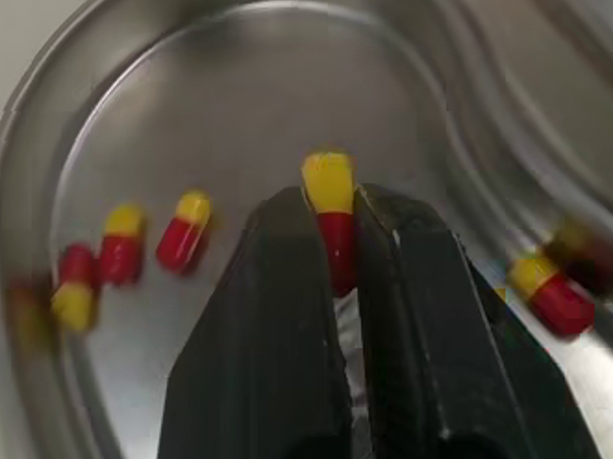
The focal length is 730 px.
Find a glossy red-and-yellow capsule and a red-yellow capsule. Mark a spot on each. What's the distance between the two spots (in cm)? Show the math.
Glossy red-and-yellow capsule: at (180, 247), depth ~ 15.6 cm
Red-yellow capsule: at (547, 289), depth ~ 13.9 cm
Difference in the image plane ~ 7.2 cm
Depth difference = 15.6 - 13.9 = 1.7 cm
Total distance = sqrt(difference in the image plane**2 + depth difference**2) = sqrt(7.2**2 + 1.7**2) = 7.4 cm
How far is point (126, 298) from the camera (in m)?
0.159
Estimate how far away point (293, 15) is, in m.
0.181
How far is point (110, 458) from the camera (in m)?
0.144
